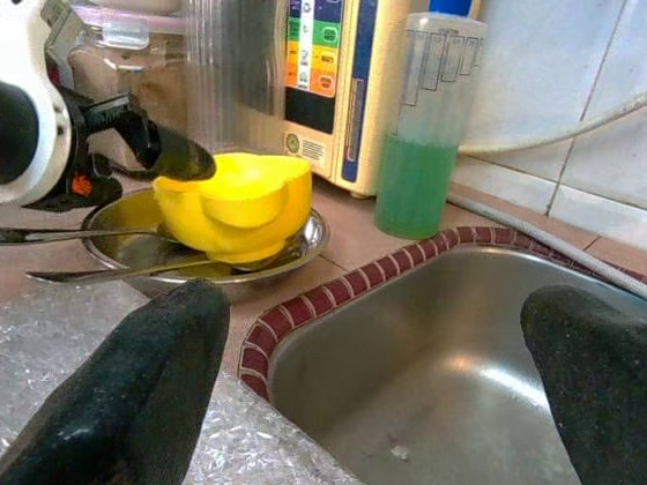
[request] Of the yellow bowl @ (238, 216) and the shallow metal dish @ (135, 210), which one is farther from the camera?
[reply] shallow metal dish
[request] Grasp planning: width of the yellow bowl @ (238, 216) in mm?
[reply] 95
